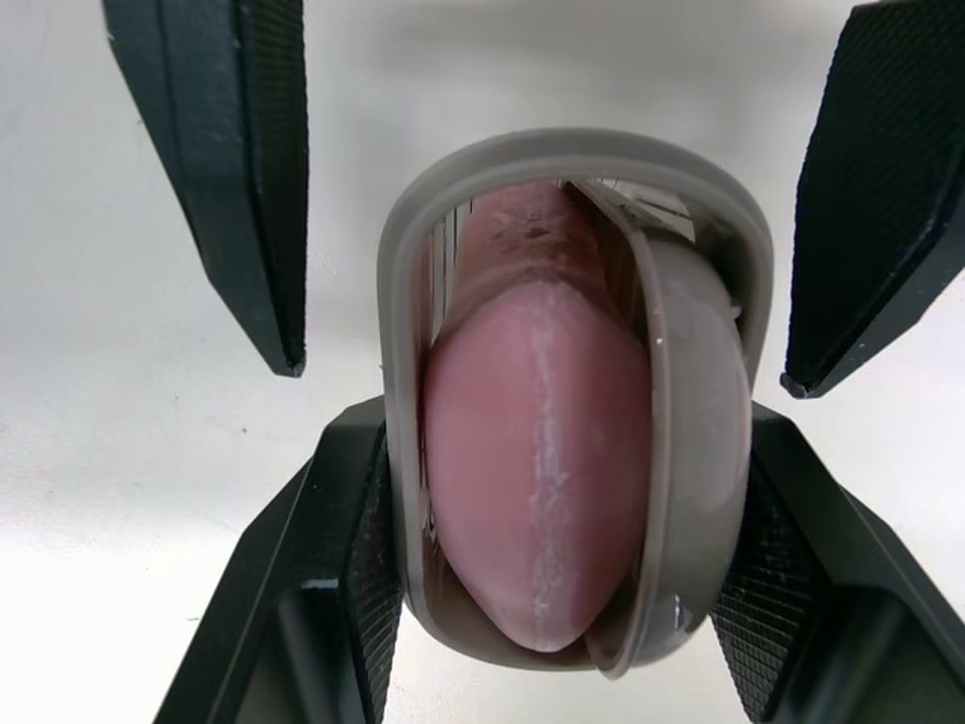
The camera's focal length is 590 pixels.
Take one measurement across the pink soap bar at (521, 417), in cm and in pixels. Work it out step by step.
Actual size ≈ 2.4 cm
Endpoints: (425, 417), (650, 417)
Size in pixels = 650 − 425 = 225 px
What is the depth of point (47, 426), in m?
0.135
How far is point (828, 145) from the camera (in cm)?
7.7
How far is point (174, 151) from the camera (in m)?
0.059
